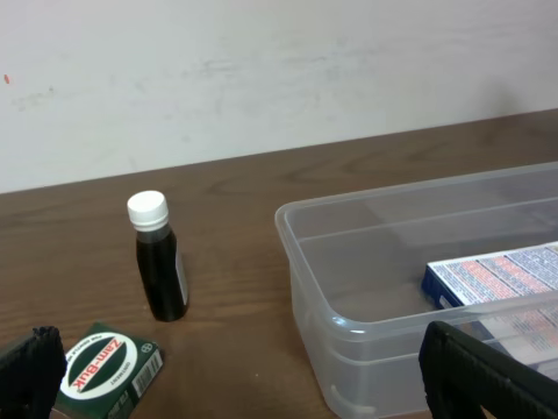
To be horizontally centred in the wrist-camera photo, does the green Zam-Buk box at 115,362 need to move right or left? Answer in JSON. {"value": "right"}
Is it at most 30 cm in a straight line from the gripper's fingertips to the white cap at 145,204? Answer in JSON. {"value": true}
Looking at the picture, is the white cap at 145,204 down or up from the green Zam-Buk box at 115,362? Just say which. Answer in JSON. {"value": "up"}
